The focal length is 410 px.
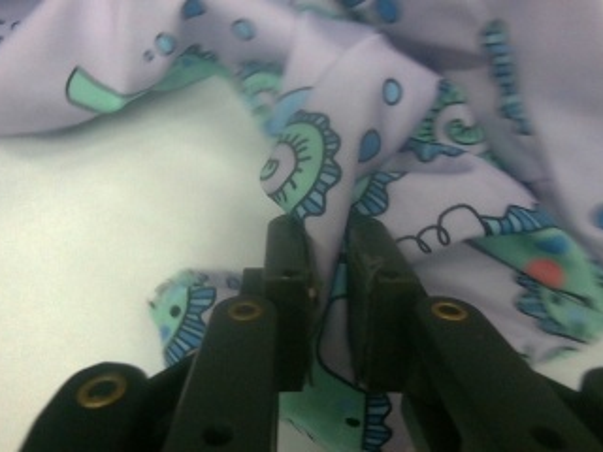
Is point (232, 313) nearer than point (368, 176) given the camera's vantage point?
Yes

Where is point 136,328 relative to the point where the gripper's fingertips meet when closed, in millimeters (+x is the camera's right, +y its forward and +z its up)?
(-53, 9, -25)

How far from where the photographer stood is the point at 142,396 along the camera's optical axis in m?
0.056

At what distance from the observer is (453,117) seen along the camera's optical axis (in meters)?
0.130

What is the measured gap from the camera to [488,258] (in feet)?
0.361

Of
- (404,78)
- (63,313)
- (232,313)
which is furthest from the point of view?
(63,313)

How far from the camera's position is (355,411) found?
9.0cm

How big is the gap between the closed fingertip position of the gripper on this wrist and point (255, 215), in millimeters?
30

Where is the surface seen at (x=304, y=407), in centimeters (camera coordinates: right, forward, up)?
(0.1, 9.1, -4.0)

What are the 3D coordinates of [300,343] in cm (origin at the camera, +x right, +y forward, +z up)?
(0.0, 7.9, -2.3)

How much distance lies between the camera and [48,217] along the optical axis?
132mm

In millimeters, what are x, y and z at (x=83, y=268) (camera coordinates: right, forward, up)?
(-69, 127, -14)

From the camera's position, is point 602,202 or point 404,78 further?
point 602,202

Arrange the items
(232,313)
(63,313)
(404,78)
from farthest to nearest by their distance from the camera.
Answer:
(63,313) → (404,78) → (232,313)

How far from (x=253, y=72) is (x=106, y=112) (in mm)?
50

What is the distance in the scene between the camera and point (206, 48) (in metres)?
0.137

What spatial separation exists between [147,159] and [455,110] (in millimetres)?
103

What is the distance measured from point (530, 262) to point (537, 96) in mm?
54

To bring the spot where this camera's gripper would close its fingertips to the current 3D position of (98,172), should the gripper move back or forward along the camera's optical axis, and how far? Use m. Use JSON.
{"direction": "forward", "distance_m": 0.026}

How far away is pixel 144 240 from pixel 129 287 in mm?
16

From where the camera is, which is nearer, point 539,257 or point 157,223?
point 539,257

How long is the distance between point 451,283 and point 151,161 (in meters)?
0.104

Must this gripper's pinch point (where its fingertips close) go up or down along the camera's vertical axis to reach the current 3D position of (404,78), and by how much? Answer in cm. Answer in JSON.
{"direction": "up", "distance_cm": 4.2}

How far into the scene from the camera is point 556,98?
124 millimetres

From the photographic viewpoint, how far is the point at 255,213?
135mm

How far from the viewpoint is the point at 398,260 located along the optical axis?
0.084m

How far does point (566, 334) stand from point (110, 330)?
0.124 metres
